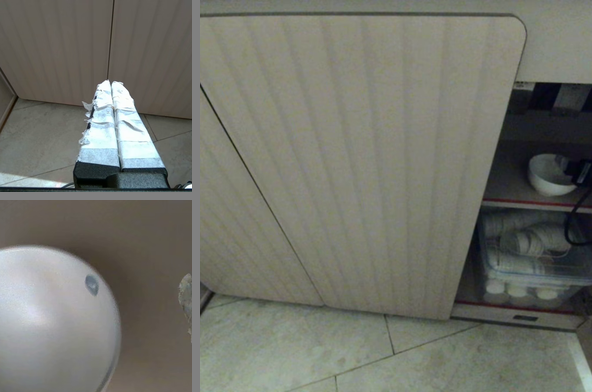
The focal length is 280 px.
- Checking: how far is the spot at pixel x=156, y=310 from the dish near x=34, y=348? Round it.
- About 4 inches.
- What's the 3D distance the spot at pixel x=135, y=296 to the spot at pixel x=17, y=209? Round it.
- About 6 inches.
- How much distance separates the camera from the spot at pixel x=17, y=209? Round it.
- About 11 inches.
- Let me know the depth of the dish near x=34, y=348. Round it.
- About 8 inches.
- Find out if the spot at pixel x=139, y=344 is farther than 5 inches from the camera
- Yes.
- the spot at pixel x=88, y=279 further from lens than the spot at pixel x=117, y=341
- Yes.
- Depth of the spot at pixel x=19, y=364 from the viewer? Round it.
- About 8 inches.
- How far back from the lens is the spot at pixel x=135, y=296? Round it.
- About 9 inches.
